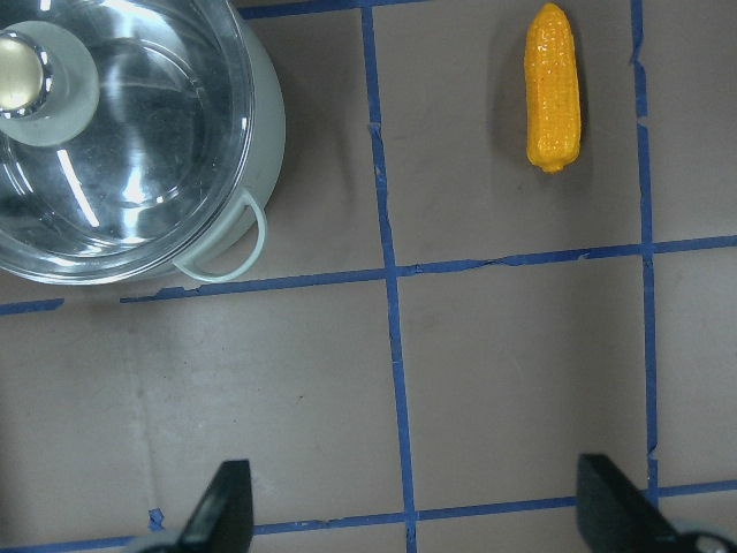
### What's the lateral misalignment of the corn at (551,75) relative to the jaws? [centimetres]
13.4 cm to the right

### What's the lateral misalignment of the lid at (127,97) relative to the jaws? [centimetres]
19.1 cm to the left

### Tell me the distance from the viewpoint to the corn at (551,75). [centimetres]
around 43.4 cm

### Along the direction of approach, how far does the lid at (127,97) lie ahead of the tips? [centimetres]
around 24.4 cm

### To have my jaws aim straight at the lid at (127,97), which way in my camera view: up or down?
up

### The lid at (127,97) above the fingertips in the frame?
yes

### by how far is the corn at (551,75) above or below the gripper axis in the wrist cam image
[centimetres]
19.6 cm up

